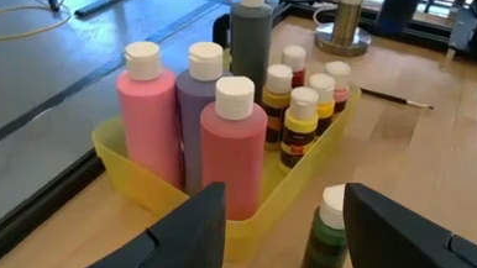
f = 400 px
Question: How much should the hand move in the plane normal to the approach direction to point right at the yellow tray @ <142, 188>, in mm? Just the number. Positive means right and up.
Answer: -108, -122

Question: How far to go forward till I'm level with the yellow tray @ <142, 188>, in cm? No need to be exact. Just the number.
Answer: 23

